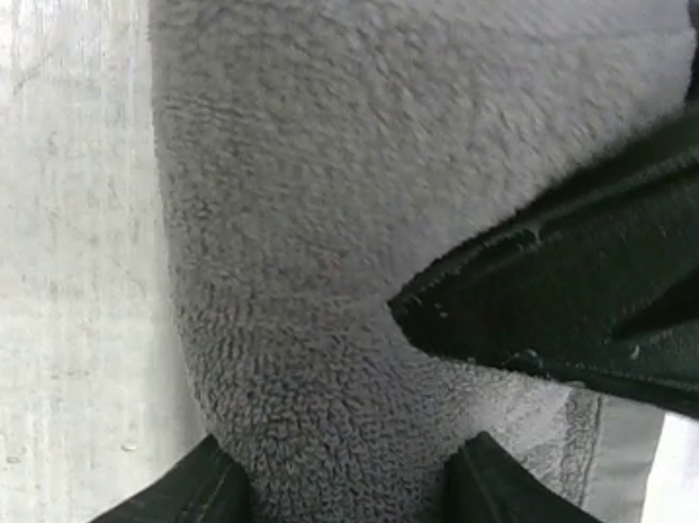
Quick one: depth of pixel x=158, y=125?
approximately 11.7 centimetres
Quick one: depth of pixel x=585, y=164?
approximately 11.4 centimetres
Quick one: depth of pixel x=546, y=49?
approximately 10.8 centimetres
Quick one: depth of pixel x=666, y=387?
approximately 11.3 centimetres
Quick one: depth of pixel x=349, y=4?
approximately 10.3 centimetres
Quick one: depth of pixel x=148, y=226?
approximately 16.4 centimetres
